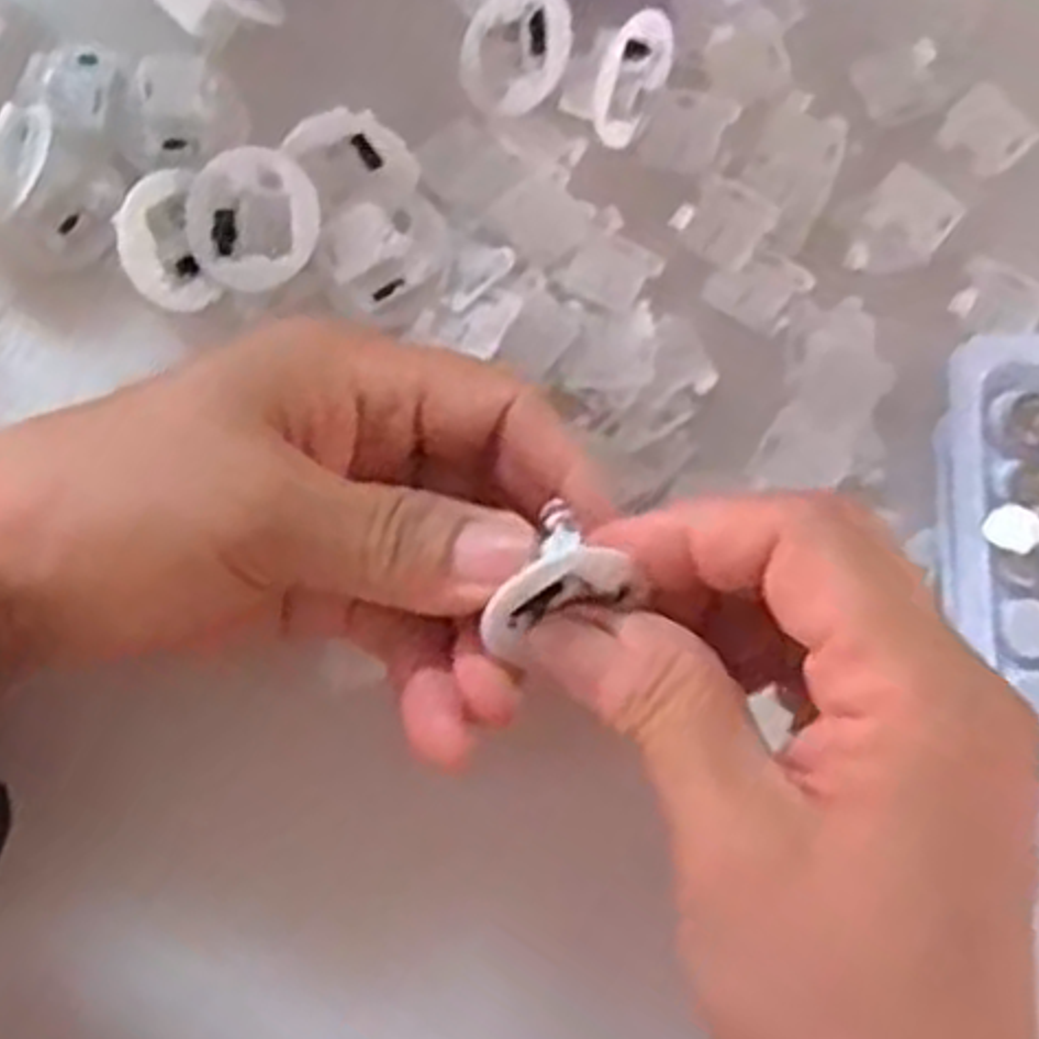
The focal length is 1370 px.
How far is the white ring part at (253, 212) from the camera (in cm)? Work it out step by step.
Endpoints: (253, 145), (253, 297)
Real size ≈ 3.6 cm
Size in pixels = 297 − 145 = 152 px
Depth = focal length × real size / size in pixels = 1370 × 3.6 / 152 = 32.4 cm
